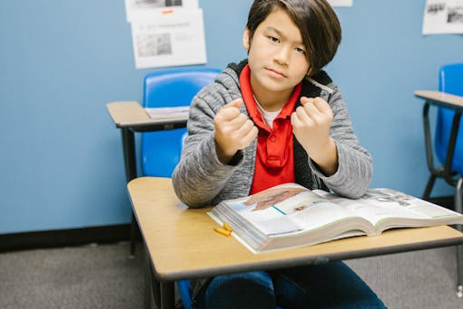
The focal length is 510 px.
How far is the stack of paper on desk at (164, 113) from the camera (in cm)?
184.6
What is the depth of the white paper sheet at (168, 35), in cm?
249.8
